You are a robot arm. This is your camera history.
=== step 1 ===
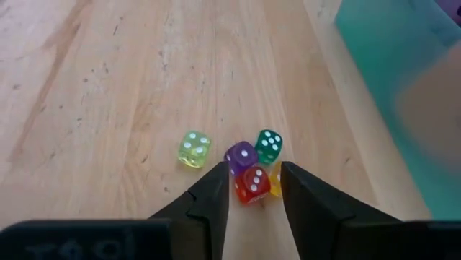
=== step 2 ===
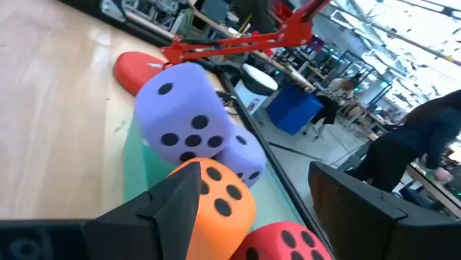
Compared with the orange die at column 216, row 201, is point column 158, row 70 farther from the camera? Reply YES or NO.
YES
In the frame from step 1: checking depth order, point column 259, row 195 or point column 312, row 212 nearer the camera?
Comparing point column 259, row 195 and point column 312, row 212, the smaller distance from the camera belongs to point column 312, row 212.
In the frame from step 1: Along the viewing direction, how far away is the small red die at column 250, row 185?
From the lens, the small red die at column 250, row 185 is about 4.4 inches away.
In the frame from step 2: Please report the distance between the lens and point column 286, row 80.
Relative to the camera, point column 286, row 80 sits at a depth of 119.1 inches.
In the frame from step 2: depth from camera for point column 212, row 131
The depth of point column 212, row 131 is 8.8 inches.
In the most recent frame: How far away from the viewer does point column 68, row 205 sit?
The range from the camera to point column 68, row 205 is 7.8 inches.
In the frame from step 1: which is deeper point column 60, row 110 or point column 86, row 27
Ranking point column 60, row 110 and point column 86, row 27 by depth, the farther comes out as point column 86, row 27.
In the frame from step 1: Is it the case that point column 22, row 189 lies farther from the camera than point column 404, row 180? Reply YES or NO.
NO
